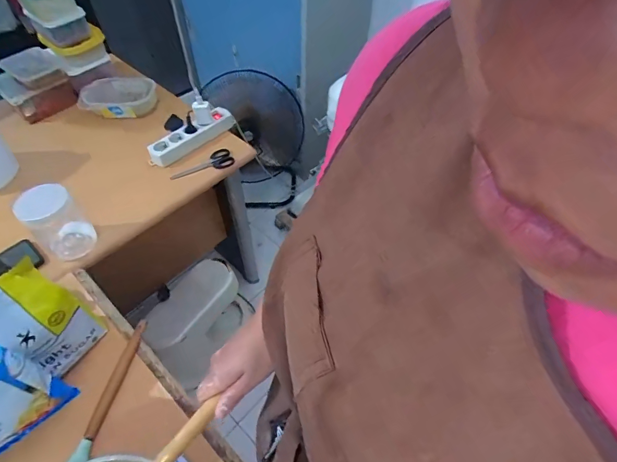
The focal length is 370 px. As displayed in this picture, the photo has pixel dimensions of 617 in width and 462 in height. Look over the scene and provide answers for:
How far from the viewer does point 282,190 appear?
1815 millimetres

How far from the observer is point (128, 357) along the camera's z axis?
0.602 m

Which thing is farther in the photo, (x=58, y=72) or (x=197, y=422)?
(x=58, y=72)

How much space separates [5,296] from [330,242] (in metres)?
0.482

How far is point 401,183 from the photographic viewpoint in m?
0.206

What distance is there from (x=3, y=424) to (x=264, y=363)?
1.106 feet

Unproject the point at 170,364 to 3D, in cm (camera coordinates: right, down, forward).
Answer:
(-44.9, 43.3, 118.5)

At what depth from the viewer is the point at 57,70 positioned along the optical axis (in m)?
0.952

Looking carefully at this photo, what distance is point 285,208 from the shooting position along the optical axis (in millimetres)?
1758

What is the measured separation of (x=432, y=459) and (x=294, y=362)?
0.336 ft

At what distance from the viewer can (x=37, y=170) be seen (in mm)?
925

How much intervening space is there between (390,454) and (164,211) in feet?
2.472

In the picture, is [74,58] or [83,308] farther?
[74,58]

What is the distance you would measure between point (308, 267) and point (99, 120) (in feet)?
3.209

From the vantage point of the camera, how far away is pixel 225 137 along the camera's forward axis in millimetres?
971

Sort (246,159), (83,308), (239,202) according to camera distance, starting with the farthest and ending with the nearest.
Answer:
(239,202) > (246,159) > (83,308)

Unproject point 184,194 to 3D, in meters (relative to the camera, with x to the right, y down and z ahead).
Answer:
(-0.292, -0.087, 0.860)

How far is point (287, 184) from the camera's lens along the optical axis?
182.5 cm

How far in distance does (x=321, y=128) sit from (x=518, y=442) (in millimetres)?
1375

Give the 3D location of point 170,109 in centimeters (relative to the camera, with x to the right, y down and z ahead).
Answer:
(-41.2, -36.3, 108.8)

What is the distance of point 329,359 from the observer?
22.2 cm

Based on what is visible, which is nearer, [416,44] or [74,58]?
[416,44]

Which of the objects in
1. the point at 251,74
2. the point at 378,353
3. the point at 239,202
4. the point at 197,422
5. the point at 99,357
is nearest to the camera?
the point at 378,353
